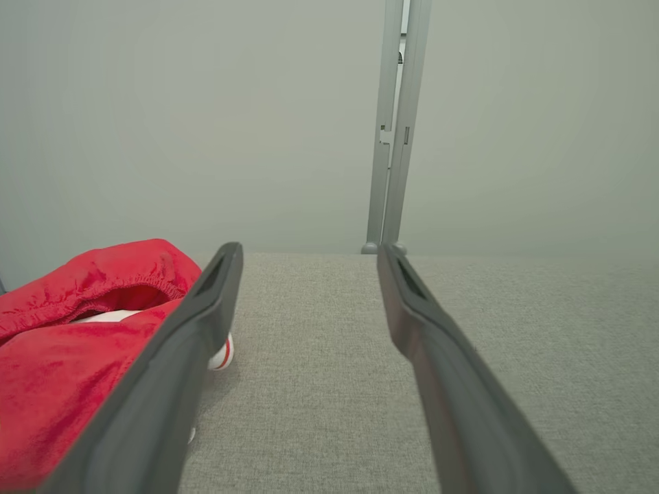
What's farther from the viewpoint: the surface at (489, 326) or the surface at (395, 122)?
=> The surface at (395, 122)
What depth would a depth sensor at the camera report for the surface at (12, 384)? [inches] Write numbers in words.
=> Seven inches
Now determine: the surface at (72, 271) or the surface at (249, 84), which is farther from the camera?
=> The surface at (249, 84)
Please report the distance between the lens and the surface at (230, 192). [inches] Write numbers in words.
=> Twenty-nine inches
